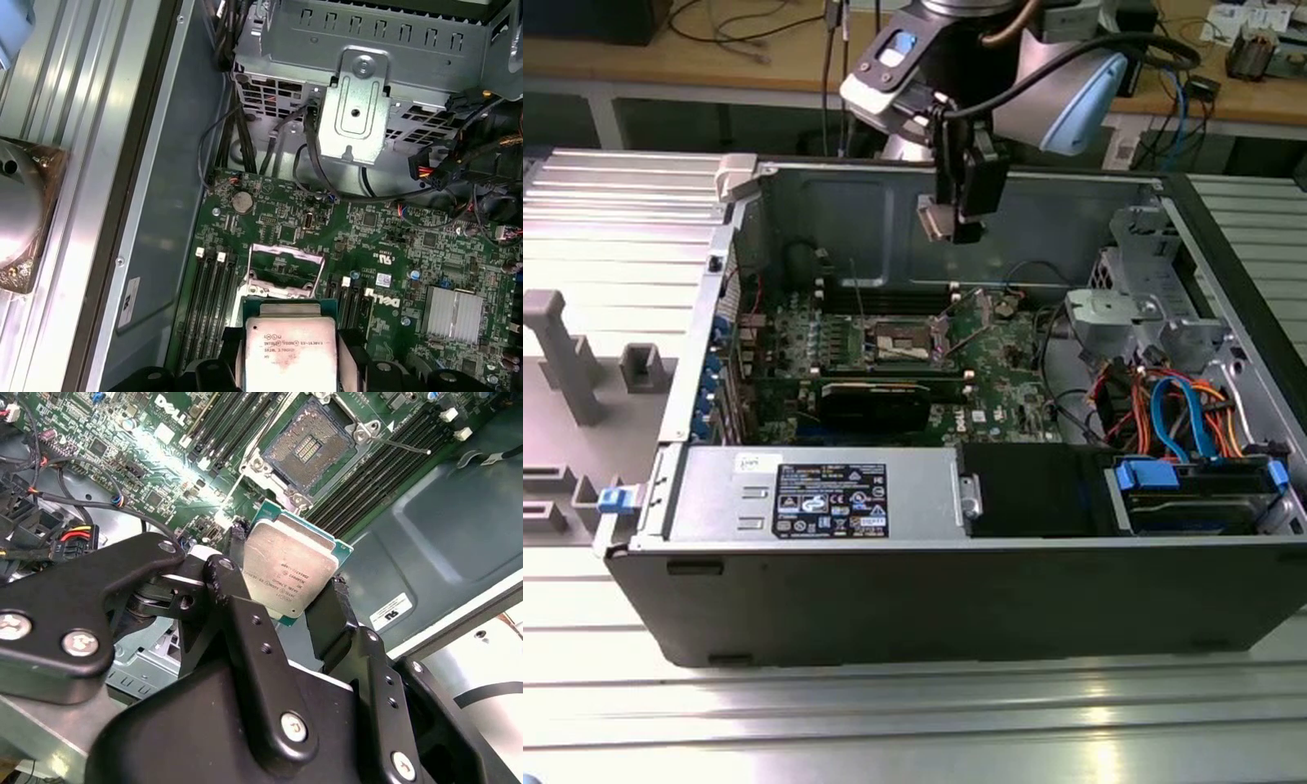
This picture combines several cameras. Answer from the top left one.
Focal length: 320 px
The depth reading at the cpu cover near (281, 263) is 30.9 centimeters.
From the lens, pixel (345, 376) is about 12.8 centimeters away.
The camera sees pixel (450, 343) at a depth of 29.1 centimeters.
